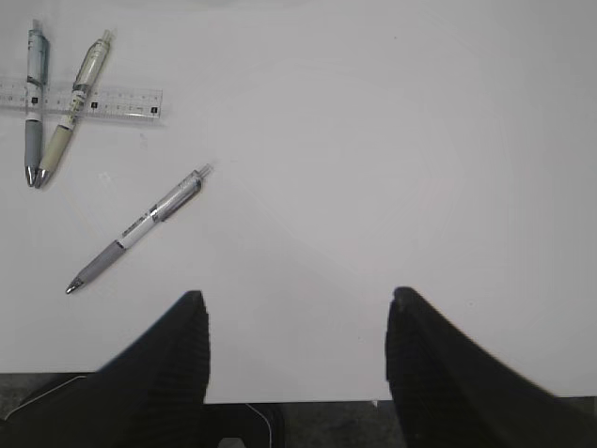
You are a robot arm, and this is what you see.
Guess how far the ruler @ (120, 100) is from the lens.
~38.9 cm
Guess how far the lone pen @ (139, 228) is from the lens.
~37.3 cm
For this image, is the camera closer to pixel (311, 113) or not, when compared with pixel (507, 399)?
No
